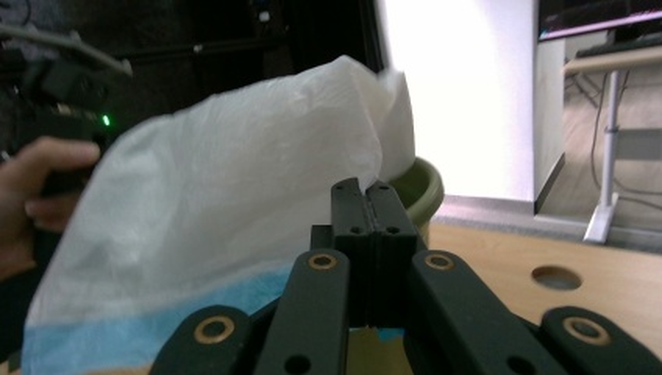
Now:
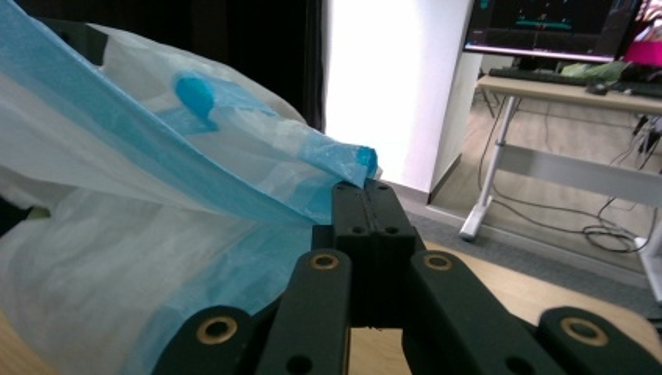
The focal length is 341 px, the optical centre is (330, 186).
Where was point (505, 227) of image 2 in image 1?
[645, 226]
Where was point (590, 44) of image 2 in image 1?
out of view
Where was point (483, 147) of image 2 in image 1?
[590, 142]
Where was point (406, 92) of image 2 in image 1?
[483, 100]
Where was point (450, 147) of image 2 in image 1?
[548, 148]
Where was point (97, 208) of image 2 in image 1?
[187, 198]
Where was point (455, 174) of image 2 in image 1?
[561, 177]
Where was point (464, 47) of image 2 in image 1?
[539, 38]
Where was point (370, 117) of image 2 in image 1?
[450, 134]
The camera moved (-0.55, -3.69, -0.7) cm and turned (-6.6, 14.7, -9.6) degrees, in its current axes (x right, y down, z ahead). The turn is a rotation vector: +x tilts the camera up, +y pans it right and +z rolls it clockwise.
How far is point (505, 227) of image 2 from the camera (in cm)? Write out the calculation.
Match in image 1: (645, 226)
Lens distortion: small
Without the rotation = (645, 226) rotated by (6.6, -14.7, 9.6) degrees = (504, 219)
Disparity in y = 219 − 227 = -8 px, too small to triangulate
Estimated depth ≈ 175.9 cm
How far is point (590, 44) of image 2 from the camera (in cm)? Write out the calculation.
Match in image 1: out of view, so can't triangulate
Estimated depth ≈ 142.1 cm
